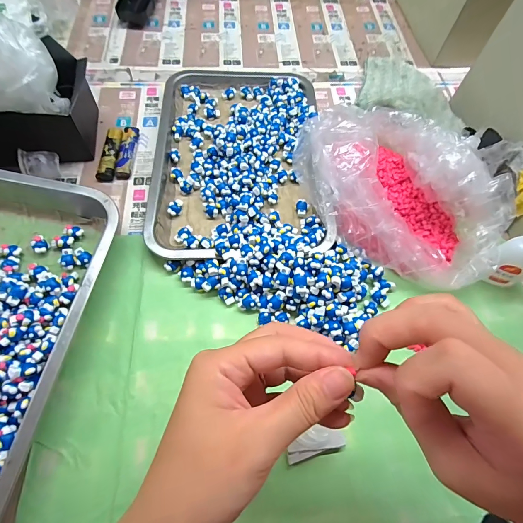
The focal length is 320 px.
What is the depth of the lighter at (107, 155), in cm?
41.2
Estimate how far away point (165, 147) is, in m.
0.396
